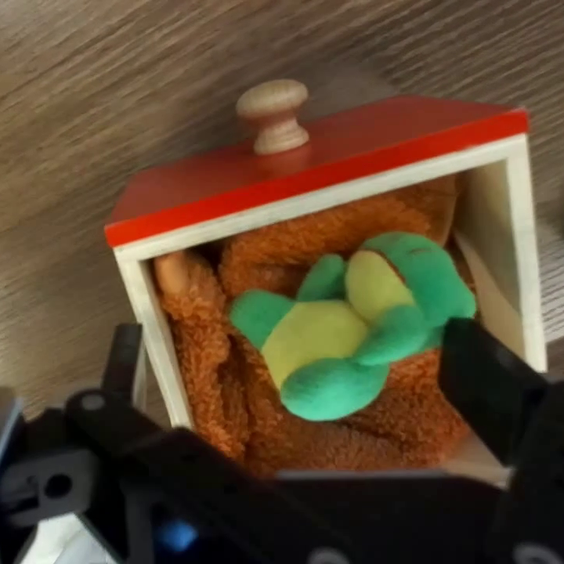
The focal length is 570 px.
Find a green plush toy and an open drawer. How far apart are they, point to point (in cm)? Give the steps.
Green plush toy: pixel (324, 338), depth ≈ 15.8 cm
Open drawer: pixel (316, 192), depth ≈ 14.9 cm
Gap in the image plane ≈ 3.9 cm
Depth gap = 15.8 − 14.9 = 0.9 cm
Total distance = √(gap in the image plane² + depth gap²) = √(3.9² + 0.9²) = 4.0 cm
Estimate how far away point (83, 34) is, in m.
0.222
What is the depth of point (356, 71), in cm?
22.7
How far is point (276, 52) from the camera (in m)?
0.224
